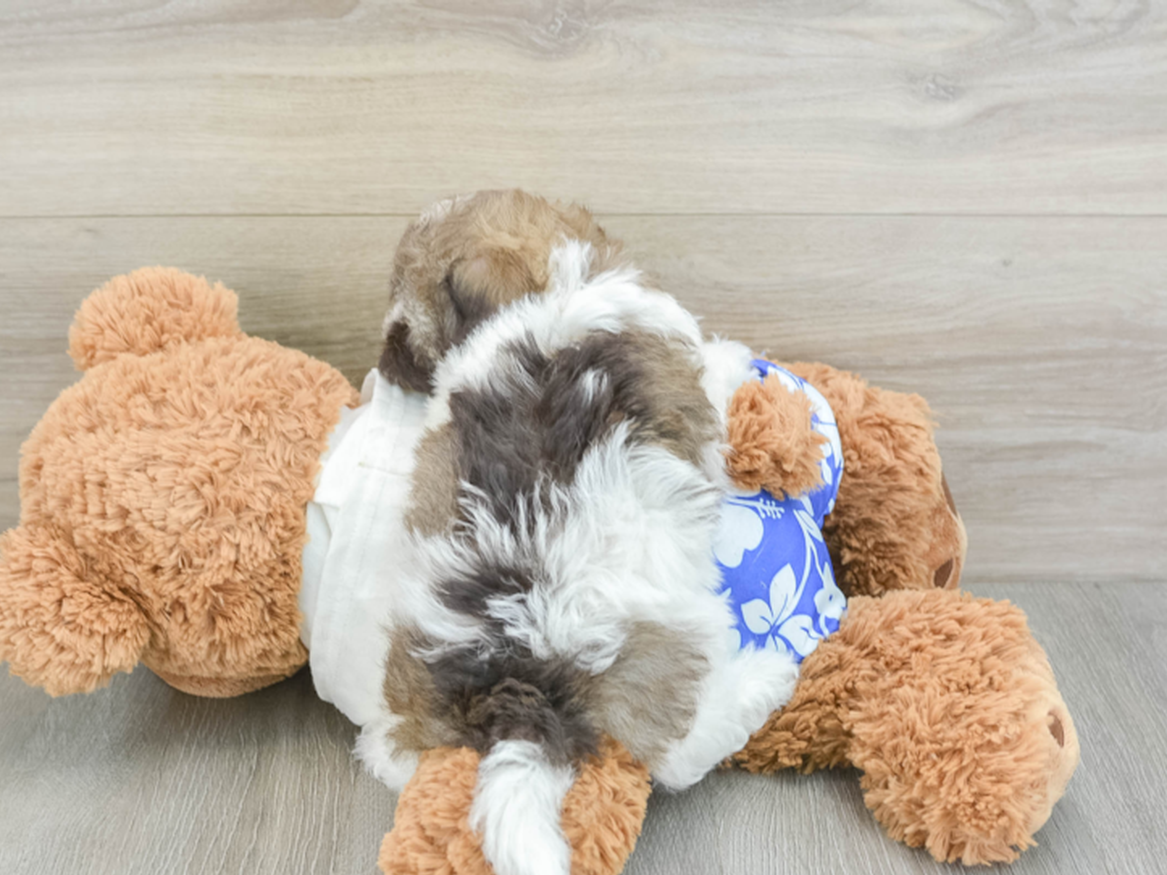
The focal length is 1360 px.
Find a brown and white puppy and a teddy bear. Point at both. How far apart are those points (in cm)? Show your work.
Brown and white puppy: pixel (560, 528), depth ~ 48.1 cm
Teddy bear: pixel (249, 523), depth ~ 53.3 cm
Offset across the image ~ 12.3 cm
Depth offset = 53.3 - 48.1 = 5.2 cm
Distance = sqrt(offset across the image**2 + depth offset**2) = sqrt(12.3**2 + 5.2**2) = 13.4 cm
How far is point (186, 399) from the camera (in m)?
0.55
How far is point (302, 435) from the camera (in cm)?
55.3
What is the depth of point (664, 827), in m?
0.54
